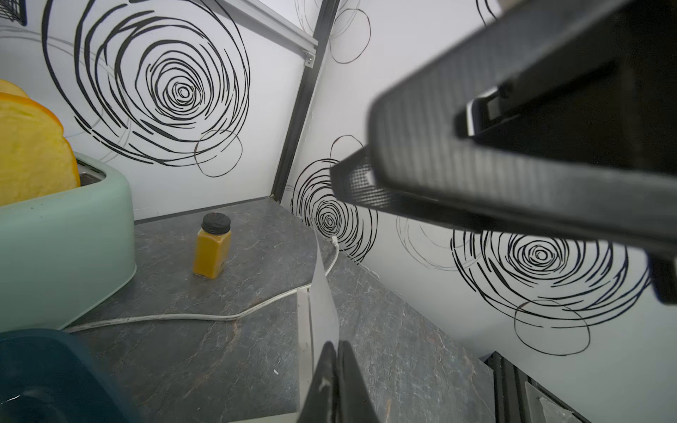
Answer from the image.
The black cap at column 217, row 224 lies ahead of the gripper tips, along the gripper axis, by 0.275 m.
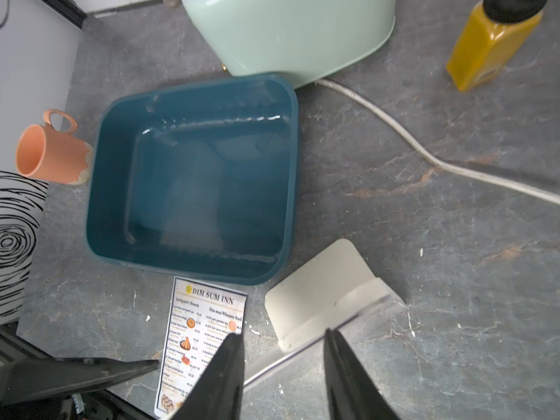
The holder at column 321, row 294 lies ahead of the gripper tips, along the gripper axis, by 0.168 m.
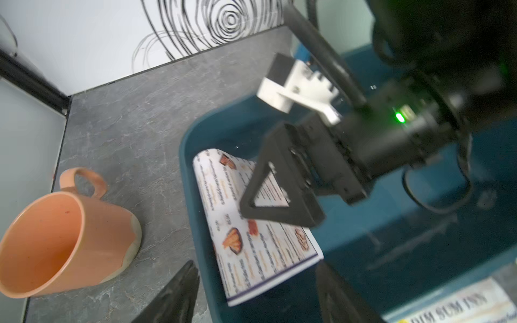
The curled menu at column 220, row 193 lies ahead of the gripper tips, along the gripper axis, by 0.088 m.
